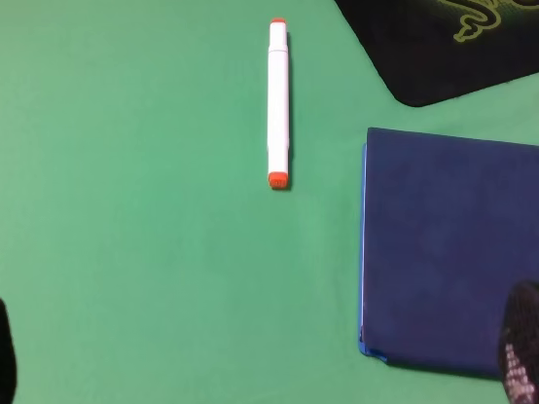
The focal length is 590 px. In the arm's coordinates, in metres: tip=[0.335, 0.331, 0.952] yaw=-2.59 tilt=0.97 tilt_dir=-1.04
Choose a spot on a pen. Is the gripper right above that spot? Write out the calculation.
Pen: pixel (276, 101)
Going straight down, the gripper lands: below the picture
Gap right in the picture ≈ 0.036 m
Gap up in the picture ≈ 0.244 m
Picture right, in the arm's axes = (cos(yaw), sin(yaw)) = (cos(-2.59), sin(-2.59)) = (-0.852, -0.524)
Picture up, in the arm's axes = (-sin(yaw), cos(yaw)) = (0.524, -0.852)
Move = gap right × picture right + gap up × picture up = 0.036 × (-0.852, -0.524) + 0.244 × (0.524, -0.852) = (0.097, -0.227) m
New position = tip + move = (0.335, 0.331) + (0.097, -0.227) = (0.432, 0.104) m
Length of the move = √(0.097² + (-0.227)²) = 0.247 m
Lined up (within 0.02 m)? 0.247 ≥ 0.02, so no
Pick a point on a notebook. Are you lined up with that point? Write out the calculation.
Notebook: pixel (447, 244)
Going straight down, the gripper lands: below the picture
Gap right in the picture ≈ 0.138 m
Gap up in the picture ≈ 0.129 m
Picture right, in the arm's axes = (cos(yaw), sin(yaw)) = (cos(-2.59), sin(-2.59)) = (-0.852, -0.524)
Picture up, in the arm's axes = (-sin(yaw), cos(yaw)) = (0.524, -0.852)
Move = gap right × picture right + gap up × picture up = 0.138 × (-0.852, -0.524) + 0.129 × (0.524, -0.852) = (-0.050, -0.182) m
New position = tip + move = (0.335, 0.331) + (-0.050, -0.182) = (0.285, 0.149) m
Length of the move = √((-0.050)² + (-0.182)²) = 0.189 m
Lined up (within 0.02 m)? 0.189 ≥ 0.02, so no
